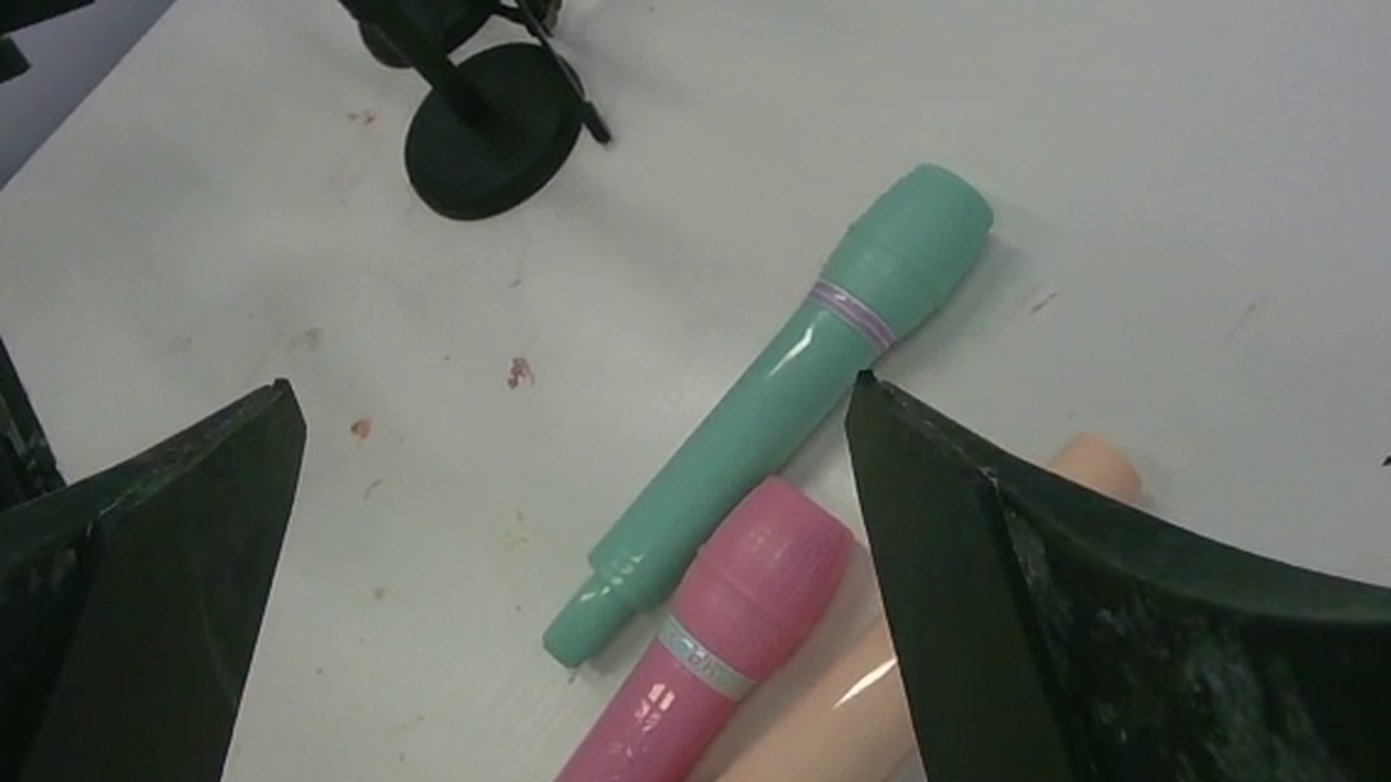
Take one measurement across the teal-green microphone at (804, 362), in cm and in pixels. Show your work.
Physical size ≈ 23.3 cm
Edge pixels: (545, 641), (970, 186)
Size in pixels = √((970 - 545)² + (641 - 186)²) = 623 px
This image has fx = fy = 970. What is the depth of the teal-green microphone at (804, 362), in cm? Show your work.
Depth = focal length · physical size / size in pixels = 970 · 23.3 / 623 = 36.3 cm
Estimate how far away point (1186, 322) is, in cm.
33.7
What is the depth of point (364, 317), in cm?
52.0
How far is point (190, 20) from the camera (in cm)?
76.5
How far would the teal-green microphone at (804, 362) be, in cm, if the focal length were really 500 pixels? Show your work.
Depth = focal length · physical size / size in pixels = 500 · 23.3 / 623 = 18.7 cm
